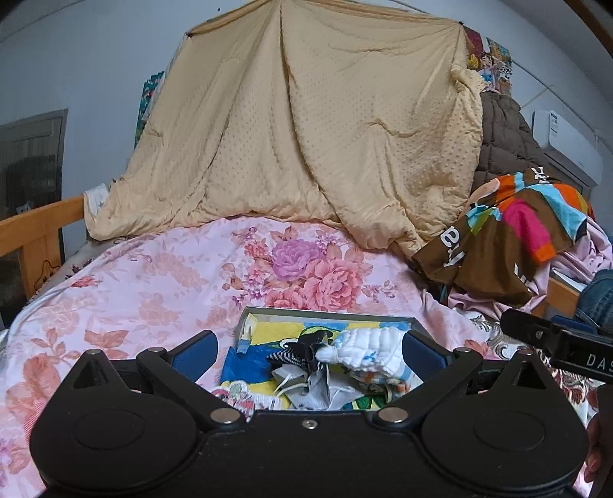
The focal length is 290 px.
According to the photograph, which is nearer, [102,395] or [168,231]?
[102,395]

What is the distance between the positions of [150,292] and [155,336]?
0.318ft

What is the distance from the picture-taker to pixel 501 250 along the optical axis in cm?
53.6

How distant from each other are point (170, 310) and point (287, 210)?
41.9cm

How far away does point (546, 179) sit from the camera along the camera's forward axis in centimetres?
59.9

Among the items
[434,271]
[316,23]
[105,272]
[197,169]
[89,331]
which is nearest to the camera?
[89,331]

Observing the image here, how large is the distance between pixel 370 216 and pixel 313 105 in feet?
1.552

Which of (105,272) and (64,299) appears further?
(105,272)

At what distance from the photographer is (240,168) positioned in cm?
76.4

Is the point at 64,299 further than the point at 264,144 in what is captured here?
No

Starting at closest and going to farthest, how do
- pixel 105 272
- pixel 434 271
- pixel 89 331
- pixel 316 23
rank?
pixel 89 331 → pixel 105 272 → pixel 434 271 → pixel 316 23

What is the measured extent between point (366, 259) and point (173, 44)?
47.55 inches

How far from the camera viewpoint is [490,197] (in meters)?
0.649

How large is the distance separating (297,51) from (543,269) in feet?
3.502

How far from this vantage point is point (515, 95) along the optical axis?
42.87 inches

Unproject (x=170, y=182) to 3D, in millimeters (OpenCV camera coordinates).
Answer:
(-426, -253, 778)

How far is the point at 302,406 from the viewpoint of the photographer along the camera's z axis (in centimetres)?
33.7

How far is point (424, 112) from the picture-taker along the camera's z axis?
843 mm

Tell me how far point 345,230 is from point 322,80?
1.954 feet

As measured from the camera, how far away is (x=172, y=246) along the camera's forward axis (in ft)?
1.882

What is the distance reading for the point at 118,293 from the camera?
0.355 meters

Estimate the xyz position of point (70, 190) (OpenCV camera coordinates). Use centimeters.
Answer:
(-115.9, -36.1, 99.2)

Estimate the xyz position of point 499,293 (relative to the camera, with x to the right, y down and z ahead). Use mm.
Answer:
(404, 61, 518)
